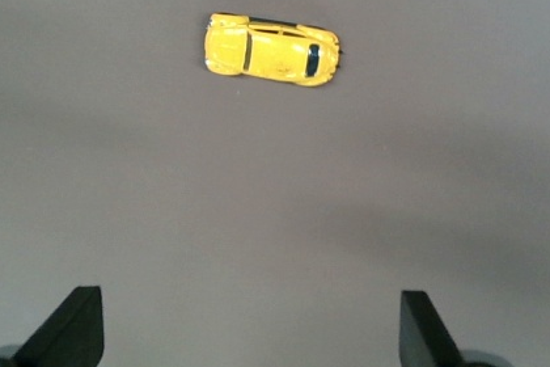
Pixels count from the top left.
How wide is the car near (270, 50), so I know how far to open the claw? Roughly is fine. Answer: 45 mm
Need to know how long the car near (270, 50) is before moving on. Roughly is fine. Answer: 106 mm
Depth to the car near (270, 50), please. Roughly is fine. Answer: 384 mm
